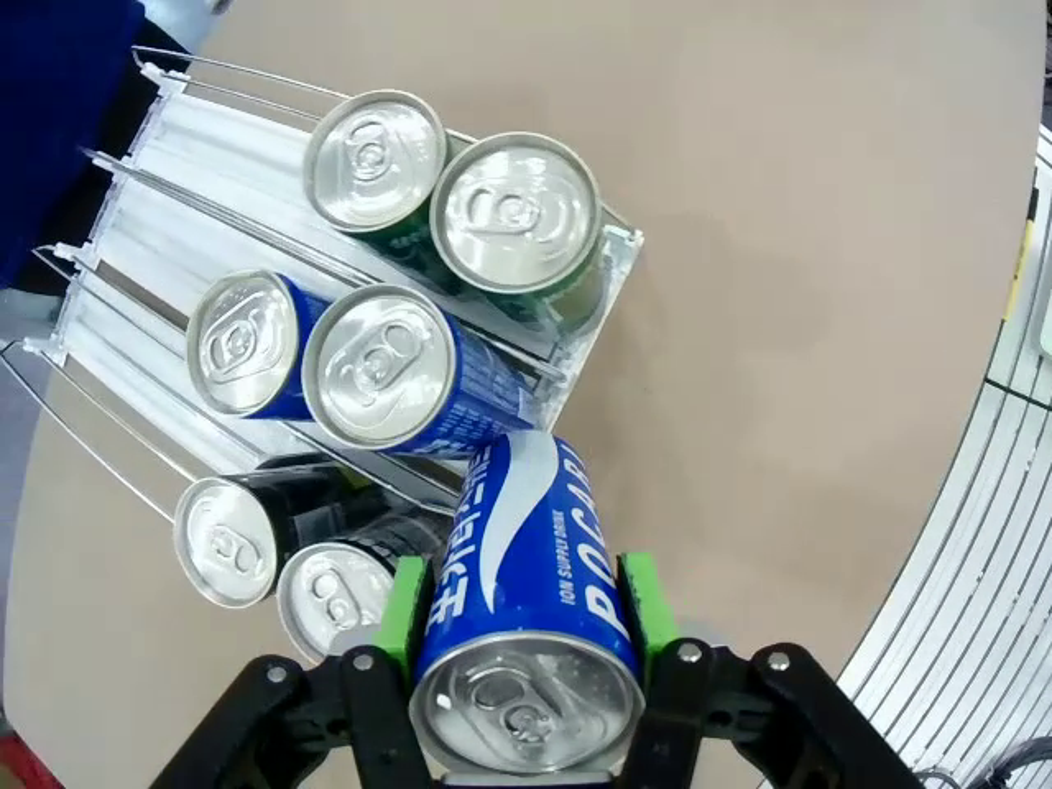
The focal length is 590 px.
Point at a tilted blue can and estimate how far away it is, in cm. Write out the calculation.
Pixel: (526, 561)
Edge pixels: (433, 603), (620, 603)
Apparent size = 620 - 433 = 187 px
Physical size ≈ 4.1 cm
Distance = focal length · physical size / apparent size = 590 · 4.1 / 187 = 12.9 cm
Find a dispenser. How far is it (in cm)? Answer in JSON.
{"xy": [148, 155], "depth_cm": 34.9}
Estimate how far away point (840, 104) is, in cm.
29.3
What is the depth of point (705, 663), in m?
0.10
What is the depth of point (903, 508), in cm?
28.8
